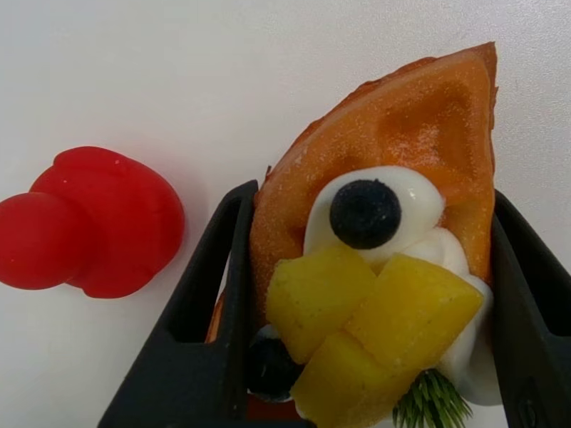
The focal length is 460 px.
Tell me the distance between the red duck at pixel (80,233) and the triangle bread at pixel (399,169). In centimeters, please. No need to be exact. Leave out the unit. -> 9
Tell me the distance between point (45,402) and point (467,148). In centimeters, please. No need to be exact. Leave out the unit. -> 18
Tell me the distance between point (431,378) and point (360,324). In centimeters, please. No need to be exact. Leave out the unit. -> 2
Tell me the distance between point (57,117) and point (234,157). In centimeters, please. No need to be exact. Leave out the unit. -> 6
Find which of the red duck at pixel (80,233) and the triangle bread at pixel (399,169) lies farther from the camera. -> red duck
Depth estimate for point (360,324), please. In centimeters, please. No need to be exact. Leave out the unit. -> 9
